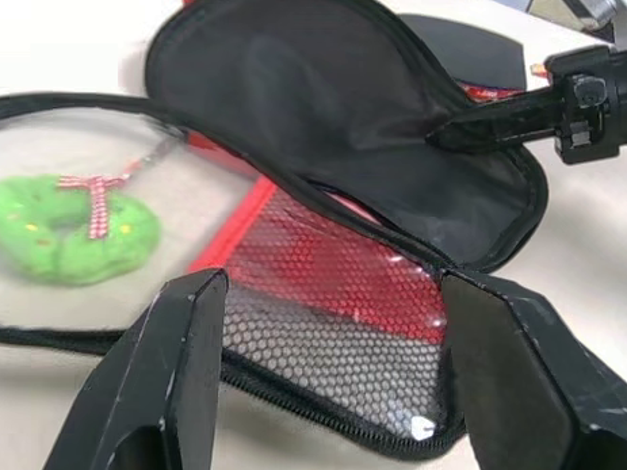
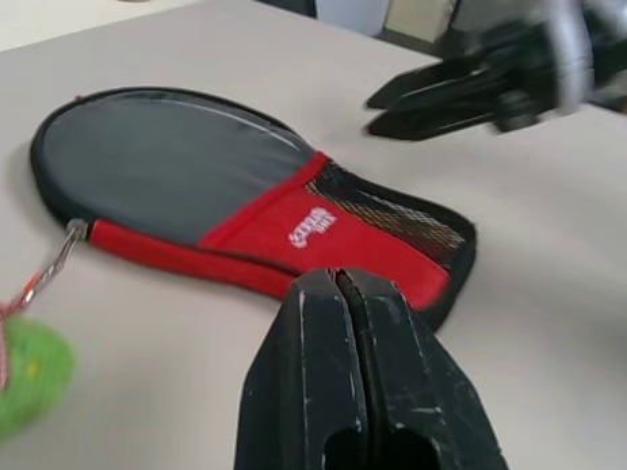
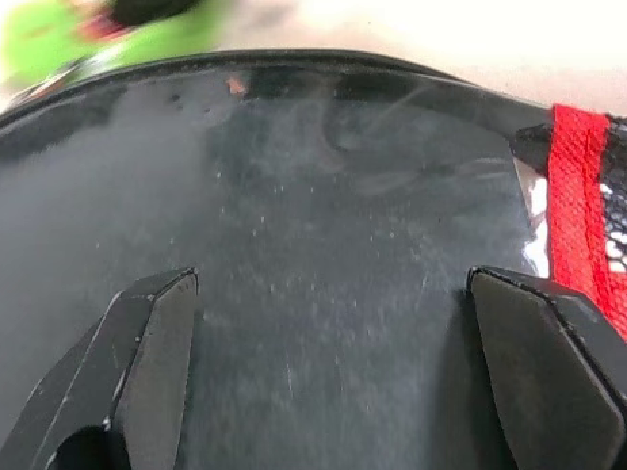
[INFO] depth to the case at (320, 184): 12.9 cm
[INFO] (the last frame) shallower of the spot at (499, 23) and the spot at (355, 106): the spot at (355, 106)
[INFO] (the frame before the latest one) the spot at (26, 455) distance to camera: 17.8 cm
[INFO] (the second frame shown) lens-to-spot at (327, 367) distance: 6.5 cm
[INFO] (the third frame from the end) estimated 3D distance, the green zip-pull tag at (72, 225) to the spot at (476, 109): 22.9 cm
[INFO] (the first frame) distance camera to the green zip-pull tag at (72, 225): 22.4 cm
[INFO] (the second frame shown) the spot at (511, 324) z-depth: 29.1 cm
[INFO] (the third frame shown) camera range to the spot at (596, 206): 11.6 cm
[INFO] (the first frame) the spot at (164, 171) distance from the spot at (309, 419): 15.8 cm
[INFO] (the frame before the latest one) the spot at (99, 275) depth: 25.5 cm
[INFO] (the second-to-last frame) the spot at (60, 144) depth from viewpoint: 32.7 cm
